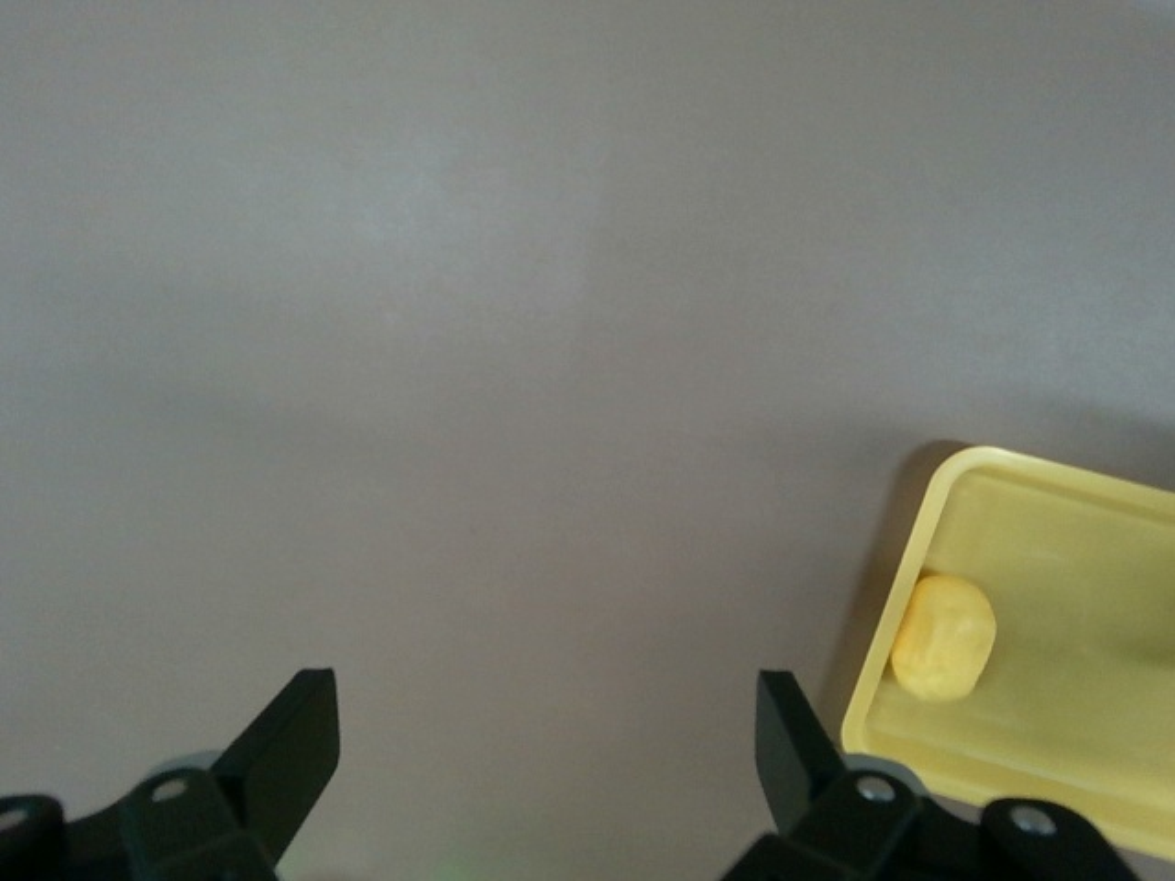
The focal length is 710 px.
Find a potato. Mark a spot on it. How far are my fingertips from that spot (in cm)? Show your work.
Where the fingertips would meet: pixel (548, 717), depth ≈ 16.4 cm
Potato: pixel (944, 641), depth ≈ 49.3 cm
Forward = object depth - fingertip depth = 49.3 - 16.4 = 32.9 cm
Right of the fingertips ≈ 25.6 cm
Down from the fingertips ≈ 7.3 cm
Straight-line distance = sqrt(forward^2 + right^2 + down^2) = sqrt(32.9^2 + 25.6^2 + 7.3^2) = 42.3 cm
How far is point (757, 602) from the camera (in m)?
0.55
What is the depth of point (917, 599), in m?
0.51
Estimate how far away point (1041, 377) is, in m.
0.49
